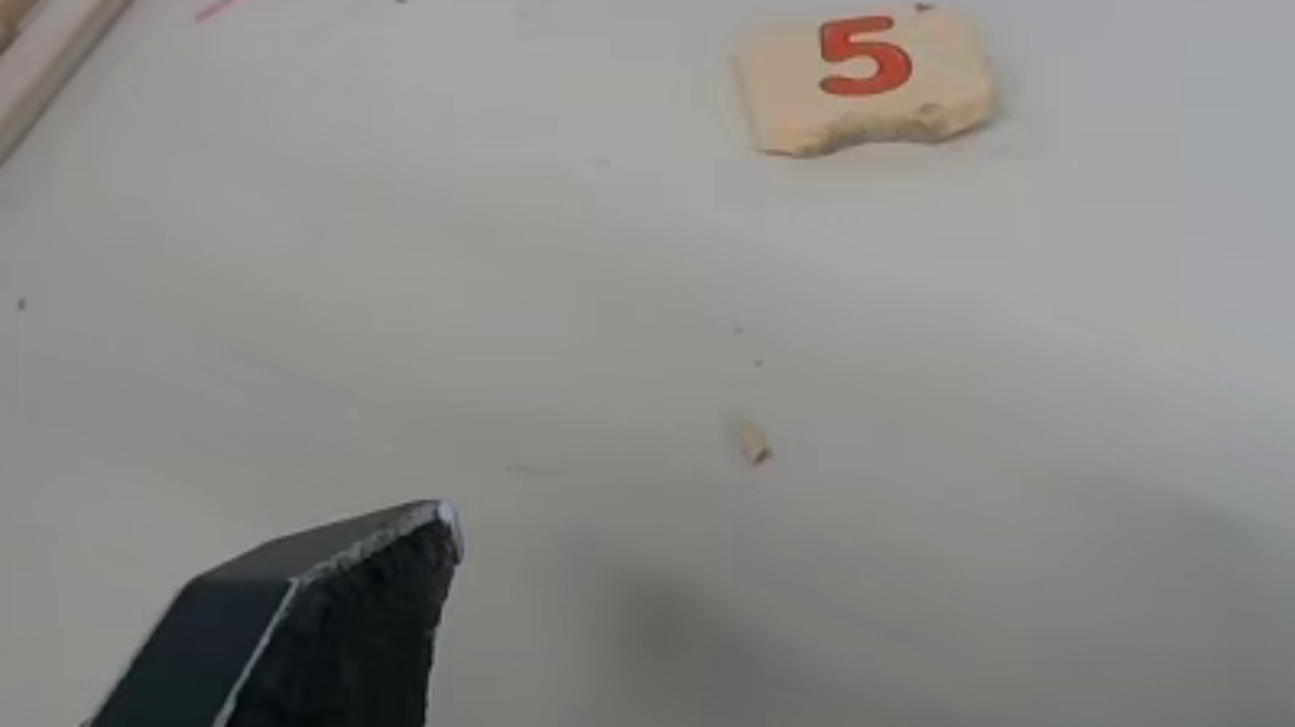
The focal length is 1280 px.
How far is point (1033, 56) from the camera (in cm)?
19.5
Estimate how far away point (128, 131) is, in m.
0.19
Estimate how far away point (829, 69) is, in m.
0.19
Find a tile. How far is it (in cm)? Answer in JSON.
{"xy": [900, 73], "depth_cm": 18.9}
